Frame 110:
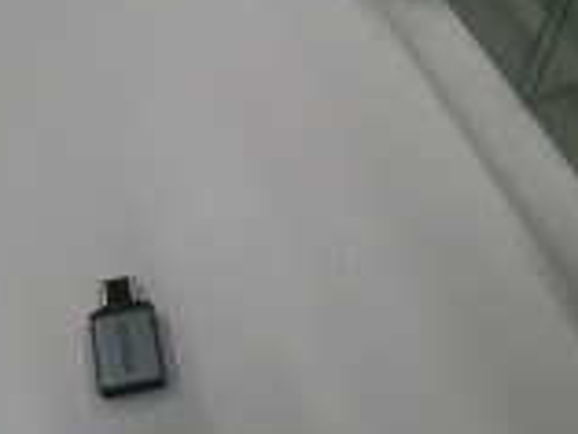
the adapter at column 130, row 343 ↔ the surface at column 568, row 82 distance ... 11.6 centimetres
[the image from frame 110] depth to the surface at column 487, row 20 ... 21.6 centimetres
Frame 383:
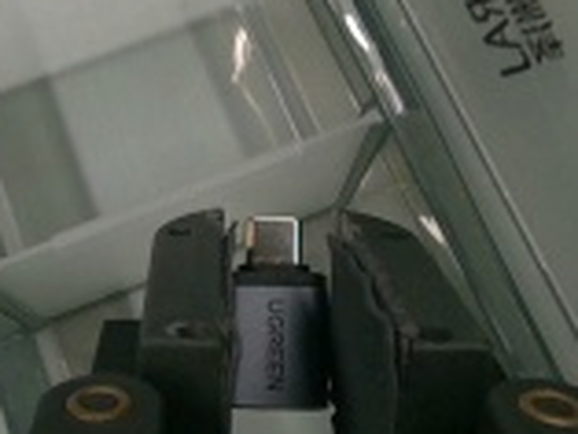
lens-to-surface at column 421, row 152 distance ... 11.8 centimetres
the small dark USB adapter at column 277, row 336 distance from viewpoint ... 9.1 centimetres
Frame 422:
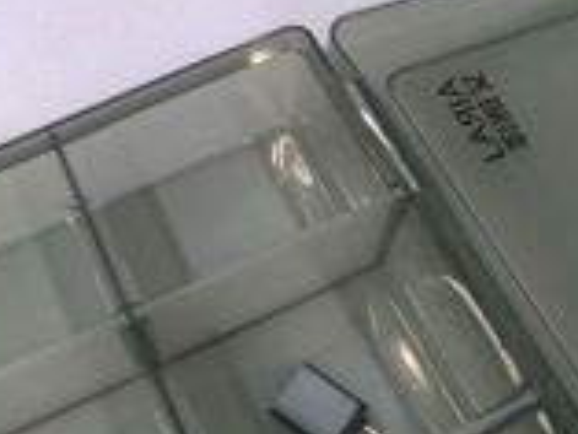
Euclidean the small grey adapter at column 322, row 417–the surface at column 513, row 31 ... 11.8 centimetres
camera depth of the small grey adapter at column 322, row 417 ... 18.7 centimetres
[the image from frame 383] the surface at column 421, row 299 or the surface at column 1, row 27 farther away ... the surface at column 1, row 27
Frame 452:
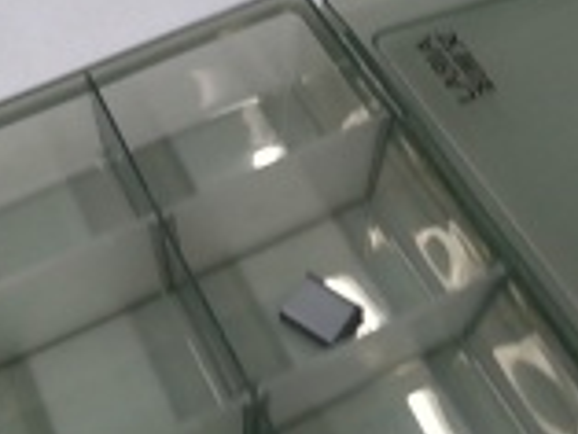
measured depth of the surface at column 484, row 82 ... 24.6 centimetres
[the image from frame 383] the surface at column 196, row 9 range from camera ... 15.7 centimetres
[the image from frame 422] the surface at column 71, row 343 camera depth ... 15.6 centimetres
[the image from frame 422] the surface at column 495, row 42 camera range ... 22.5 centimetres
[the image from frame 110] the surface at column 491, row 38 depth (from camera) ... 21.7 centimetres
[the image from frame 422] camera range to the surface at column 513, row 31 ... 22.7 centimetres
